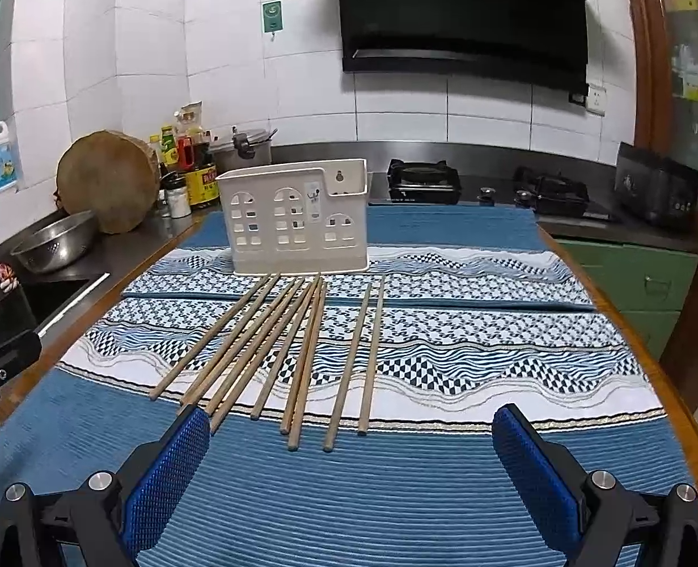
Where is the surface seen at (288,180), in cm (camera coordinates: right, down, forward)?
(-7.3, -12.6, 40.9)

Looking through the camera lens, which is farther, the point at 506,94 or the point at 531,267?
the point at 506,94

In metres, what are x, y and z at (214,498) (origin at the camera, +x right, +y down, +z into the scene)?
(-0.094, 0.146, 0.194)

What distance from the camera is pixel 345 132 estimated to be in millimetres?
1197

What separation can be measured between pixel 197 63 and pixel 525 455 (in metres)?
1.51

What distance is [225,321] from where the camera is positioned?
1.245 feet

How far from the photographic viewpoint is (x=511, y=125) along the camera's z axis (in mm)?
1103

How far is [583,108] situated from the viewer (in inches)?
39.69

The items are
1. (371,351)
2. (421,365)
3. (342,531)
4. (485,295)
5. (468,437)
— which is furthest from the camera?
(485,295)

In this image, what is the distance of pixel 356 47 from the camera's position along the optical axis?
1.00m

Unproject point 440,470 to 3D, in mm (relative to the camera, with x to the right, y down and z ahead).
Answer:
(63, 128, 209)

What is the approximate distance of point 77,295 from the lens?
0.51 metres

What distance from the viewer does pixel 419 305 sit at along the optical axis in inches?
15.50

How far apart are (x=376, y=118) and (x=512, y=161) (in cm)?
52.1

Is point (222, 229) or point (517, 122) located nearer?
point (222, 229)

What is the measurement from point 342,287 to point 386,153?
91.1 cm

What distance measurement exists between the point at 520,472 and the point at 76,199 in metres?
1.15

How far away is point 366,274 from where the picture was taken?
0.47 m

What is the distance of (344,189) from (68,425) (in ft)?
1.45

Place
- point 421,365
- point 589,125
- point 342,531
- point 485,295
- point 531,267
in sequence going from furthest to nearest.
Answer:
point 589,125, point 531,267, point 485,295, point 421,365, point 342,531

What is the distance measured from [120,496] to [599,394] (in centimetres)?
34.3

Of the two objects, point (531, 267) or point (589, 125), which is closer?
point (531, 267)

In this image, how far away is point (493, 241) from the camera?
54.3cm
